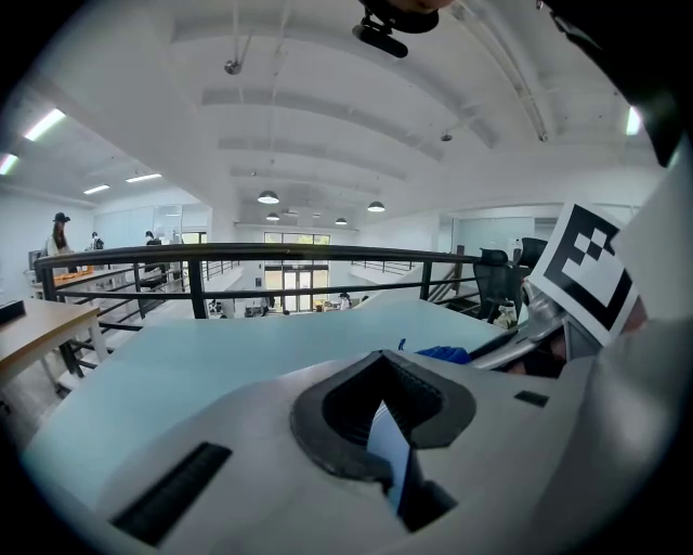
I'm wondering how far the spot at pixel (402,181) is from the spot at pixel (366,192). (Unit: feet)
4.8 feet.
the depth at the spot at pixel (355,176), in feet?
16.3 feet.
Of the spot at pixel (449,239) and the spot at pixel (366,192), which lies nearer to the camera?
The spot at pixel (449,239).
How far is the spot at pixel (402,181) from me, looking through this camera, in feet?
16.3 feet.
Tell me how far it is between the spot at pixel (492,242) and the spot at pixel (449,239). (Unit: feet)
4.5 feet.
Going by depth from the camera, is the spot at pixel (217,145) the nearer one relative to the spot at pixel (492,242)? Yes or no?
Yes.
